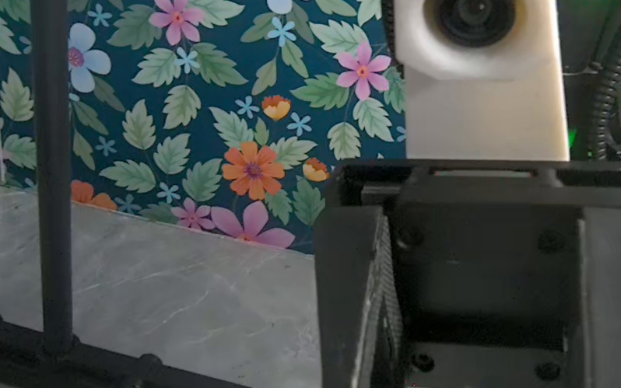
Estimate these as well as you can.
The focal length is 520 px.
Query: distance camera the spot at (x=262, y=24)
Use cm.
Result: 67.5 cm.
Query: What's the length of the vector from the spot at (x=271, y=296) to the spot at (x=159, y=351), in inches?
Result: 5.5 in.
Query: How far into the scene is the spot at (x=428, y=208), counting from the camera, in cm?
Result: 14.0 cm.
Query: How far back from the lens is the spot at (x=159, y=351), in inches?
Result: 25.0 in.
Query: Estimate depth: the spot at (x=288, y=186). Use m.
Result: 0.790 m.
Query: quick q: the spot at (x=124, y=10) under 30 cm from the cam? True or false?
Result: False.
